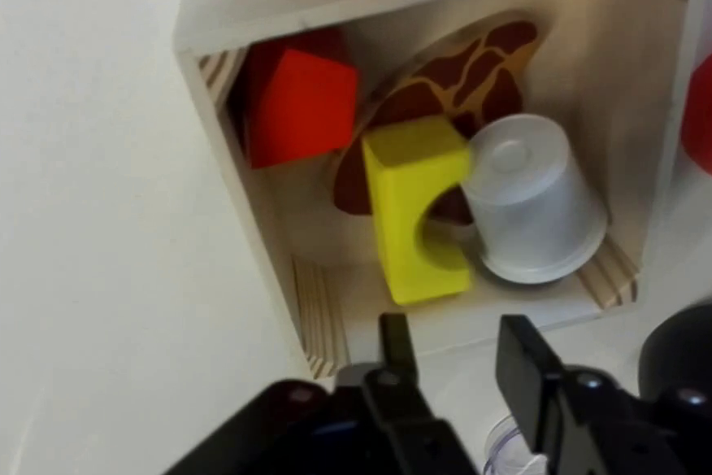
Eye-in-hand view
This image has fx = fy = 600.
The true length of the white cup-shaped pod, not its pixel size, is 6 cm.
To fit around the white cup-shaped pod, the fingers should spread 4 cm.
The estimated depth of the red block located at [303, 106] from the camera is 17 cm.
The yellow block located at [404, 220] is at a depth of 21 cm.
